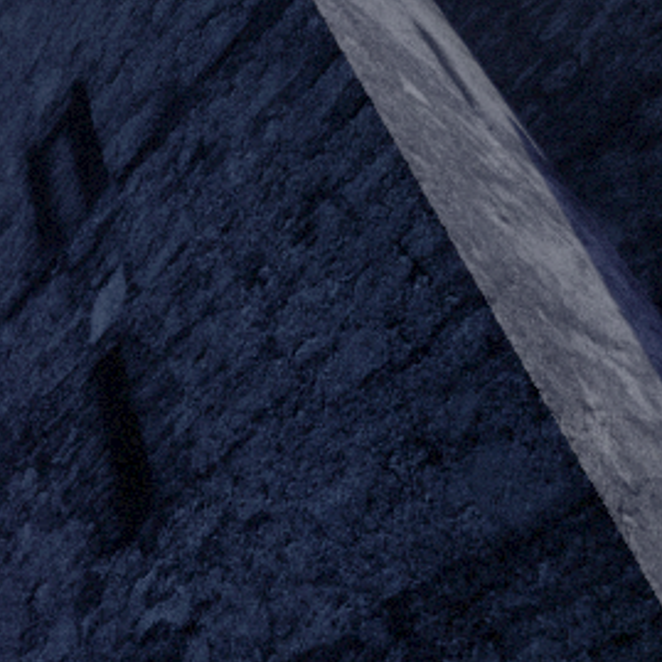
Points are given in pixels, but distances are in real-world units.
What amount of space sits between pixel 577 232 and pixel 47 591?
3.05 m

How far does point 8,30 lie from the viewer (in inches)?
204

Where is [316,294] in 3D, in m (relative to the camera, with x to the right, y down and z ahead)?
(-0.05, -0.12, 2.68)

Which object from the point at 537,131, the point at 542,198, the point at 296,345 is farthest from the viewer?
the point at 537,131

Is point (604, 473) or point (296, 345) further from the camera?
point (296, 345)

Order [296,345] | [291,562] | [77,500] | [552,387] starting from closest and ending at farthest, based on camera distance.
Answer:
[552,387] → [291,562] → [296,345] → [77,500]

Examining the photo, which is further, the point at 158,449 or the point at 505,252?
the point at 158,449

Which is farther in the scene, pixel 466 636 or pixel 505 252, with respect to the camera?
pixel 505 252

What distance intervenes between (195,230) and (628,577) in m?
2.16

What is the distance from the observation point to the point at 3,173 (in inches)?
186

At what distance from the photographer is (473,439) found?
2128 mm

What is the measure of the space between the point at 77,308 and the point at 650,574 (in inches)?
113

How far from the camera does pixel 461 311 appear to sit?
7.41 ft

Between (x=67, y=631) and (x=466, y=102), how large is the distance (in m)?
3.15

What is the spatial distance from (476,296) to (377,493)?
0.64 metres

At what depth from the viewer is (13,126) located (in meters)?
4.78

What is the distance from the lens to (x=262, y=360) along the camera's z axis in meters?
2.79

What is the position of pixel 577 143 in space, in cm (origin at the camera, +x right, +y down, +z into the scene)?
(155, -116, 497)

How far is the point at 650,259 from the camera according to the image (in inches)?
175

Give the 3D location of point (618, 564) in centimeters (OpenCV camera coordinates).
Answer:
(67, 54, 179)

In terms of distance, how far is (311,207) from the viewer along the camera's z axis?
2.80 meters

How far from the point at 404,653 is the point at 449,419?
0.65 metres

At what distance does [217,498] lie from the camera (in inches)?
110
